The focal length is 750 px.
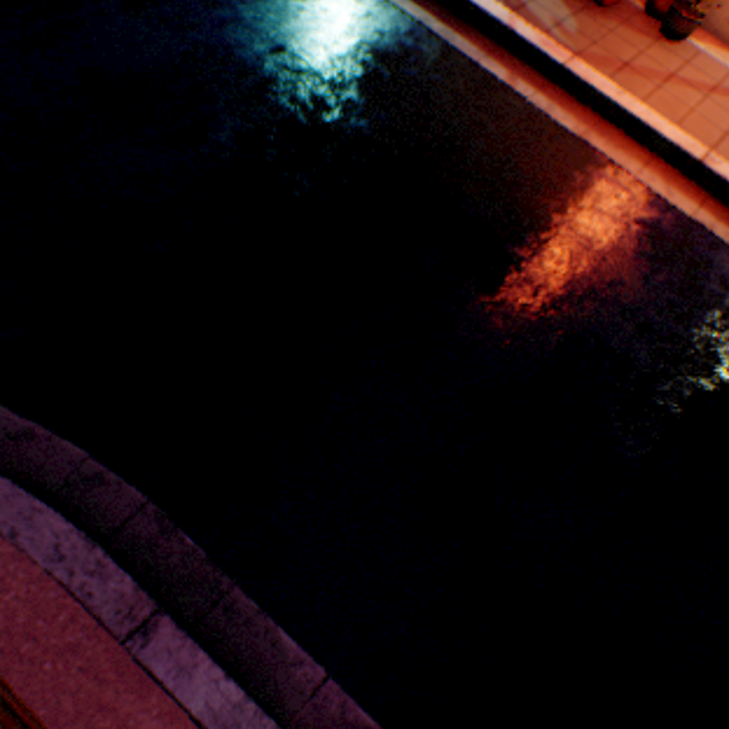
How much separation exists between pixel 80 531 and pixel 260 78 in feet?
12.6

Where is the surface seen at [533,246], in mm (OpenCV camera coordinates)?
(1163, -815, 5530)

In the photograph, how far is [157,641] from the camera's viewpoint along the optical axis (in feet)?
9.76

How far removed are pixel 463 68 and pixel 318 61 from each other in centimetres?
132

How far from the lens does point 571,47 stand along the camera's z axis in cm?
687

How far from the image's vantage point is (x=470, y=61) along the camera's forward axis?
262 inches

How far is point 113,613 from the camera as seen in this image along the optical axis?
298 cm

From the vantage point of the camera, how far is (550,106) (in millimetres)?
6621

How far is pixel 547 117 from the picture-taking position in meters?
6.53

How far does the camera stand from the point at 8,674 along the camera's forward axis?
2720 millimetres

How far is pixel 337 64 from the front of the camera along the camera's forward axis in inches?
239

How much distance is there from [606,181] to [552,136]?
22.5 inches

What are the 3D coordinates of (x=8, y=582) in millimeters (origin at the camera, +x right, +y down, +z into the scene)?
(-1483, 909, 2906)

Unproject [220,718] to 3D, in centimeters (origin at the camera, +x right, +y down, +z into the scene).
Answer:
(-59, 143, 289)

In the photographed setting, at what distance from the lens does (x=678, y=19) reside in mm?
7262
